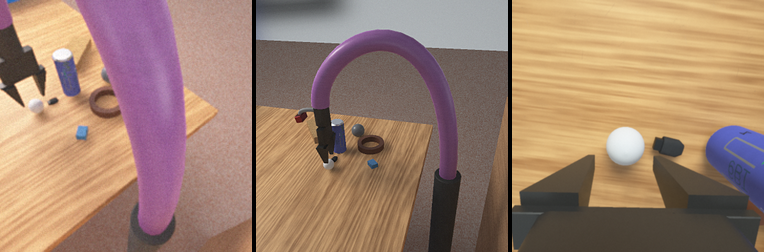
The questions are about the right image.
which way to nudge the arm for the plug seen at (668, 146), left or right right
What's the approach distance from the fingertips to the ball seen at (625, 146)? 0.9 centimeters
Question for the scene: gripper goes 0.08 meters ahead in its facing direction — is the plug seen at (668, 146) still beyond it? no
